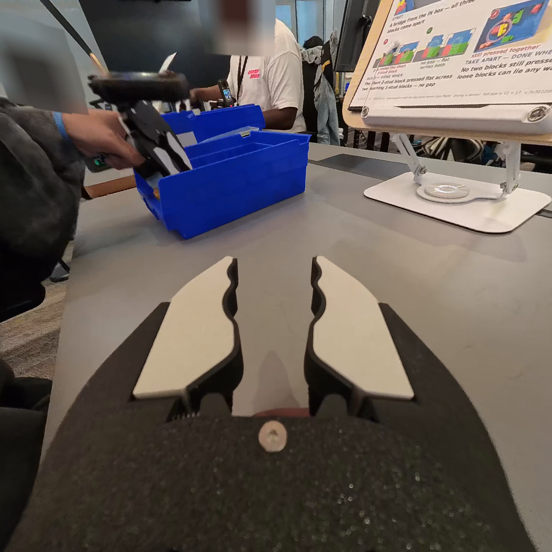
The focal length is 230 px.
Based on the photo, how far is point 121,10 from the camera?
8.458ft

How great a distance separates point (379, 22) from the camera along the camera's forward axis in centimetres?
34.2

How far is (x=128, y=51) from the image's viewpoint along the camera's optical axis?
2.751 meters

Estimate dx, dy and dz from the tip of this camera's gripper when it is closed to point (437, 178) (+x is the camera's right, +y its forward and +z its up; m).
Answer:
(0.306, 0.295, 0.175)

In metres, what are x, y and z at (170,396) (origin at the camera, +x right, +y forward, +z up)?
(-0.028, 0.061, -0.032)

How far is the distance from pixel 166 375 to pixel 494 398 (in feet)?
0.678

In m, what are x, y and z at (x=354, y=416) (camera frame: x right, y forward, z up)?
(0.023, 0.066, -0.040)

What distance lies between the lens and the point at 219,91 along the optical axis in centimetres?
115.0

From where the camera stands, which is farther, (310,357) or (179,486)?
(310,357)

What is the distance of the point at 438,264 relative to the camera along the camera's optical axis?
0.873 ft

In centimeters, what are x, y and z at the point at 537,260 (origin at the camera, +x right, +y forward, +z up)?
(28.2, 25.0, 1.7)

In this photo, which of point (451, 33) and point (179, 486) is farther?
point (451, 33)

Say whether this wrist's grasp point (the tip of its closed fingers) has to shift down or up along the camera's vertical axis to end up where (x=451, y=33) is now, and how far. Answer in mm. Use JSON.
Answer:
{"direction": "up", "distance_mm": 272}

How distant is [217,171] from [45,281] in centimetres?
211.2

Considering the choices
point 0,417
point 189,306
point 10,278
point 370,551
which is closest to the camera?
point 370,551

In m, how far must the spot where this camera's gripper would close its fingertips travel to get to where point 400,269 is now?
0.189

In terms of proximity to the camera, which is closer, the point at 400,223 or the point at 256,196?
the point at 400,223

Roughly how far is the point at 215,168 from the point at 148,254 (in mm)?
169

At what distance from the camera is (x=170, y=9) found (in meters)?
2.763

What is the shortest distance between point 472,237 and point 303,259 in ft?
0.712

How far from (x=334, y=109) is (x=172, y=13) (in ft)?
10.375

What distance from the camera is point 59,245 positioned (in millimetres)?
355

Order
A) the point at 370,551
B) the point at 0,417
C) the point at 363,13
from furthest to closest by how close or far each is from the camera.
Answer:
1. the point at 363,13
2. the point at 0,417
3. the point at 370,551

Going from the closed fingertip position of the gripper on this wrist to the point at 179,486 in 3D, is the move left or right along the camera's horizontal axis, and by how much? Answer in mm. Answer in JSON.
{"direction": "left", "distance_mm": 17}

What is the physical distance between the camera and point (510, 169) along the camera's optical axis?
0.295 m

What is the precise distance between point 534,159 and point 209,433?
191.7cm

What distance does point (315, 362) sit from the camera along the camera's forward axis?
0.070 m
